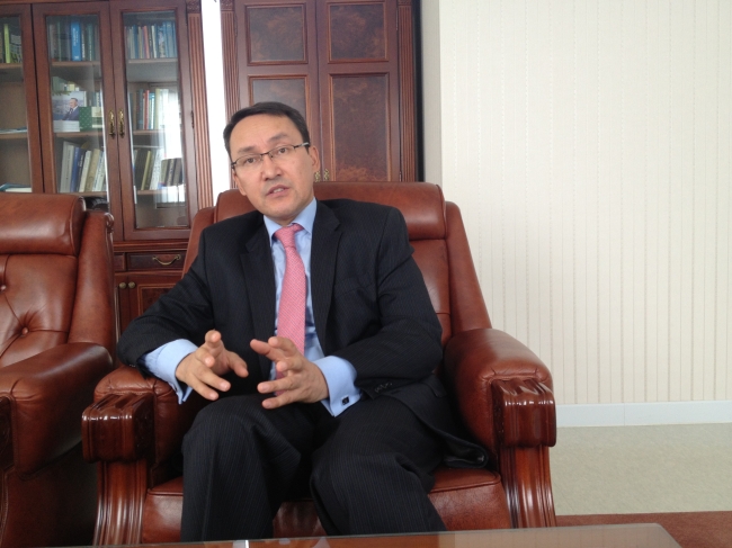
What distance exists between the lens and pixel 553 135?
2.69m

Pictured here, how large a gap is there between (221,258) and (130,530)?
23.7 inches

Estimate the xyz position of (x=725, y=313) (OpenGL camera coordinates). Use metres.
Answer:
(1.44, -0.16, -2.76)

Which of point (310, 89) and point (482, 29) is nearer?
point (482, 29)

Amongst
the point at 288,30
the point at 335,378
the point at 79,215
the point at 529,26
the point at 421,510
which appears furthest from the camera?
the point at 288,30

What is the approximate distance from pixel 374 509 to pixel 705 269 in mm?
2146

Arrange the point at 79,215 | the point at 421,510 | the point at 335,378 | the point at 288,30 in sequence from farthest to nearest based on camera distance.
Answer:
the point at 288,30 > the point at 79,215 > the point at 335,378 > the point at 421,510

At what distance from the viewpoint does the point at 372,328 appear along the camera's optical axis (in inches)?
60.7

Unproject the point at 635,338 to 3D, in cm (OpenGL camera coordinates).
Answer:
(107, -26, -275)

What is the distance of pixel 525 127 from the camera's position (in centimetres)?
269

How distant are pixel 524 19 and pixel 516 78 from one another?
0.73 feet

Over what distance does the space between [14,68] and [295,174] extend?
2584 mm

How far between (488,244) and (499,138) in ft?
1.36

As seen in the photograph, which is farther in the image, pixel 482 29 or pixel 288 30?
pixel 288 30

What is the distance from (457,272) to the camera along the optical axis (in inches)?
72.1

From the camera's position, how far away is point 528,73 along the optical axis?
268cm

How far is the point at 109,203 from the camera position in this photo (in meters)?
3.50

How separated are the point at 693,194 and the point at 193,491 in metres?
2.32

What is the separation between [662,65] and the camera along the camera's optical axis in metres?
2.67

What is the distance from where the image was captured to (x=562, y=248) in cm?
273

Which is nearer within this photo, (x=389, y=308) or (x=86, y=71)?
(x=389, y=308)

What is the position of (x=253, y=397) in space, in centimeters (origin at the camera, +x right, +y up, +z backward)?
(-21, -23, -130)

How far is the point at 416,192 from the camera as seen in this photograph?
1872 mm
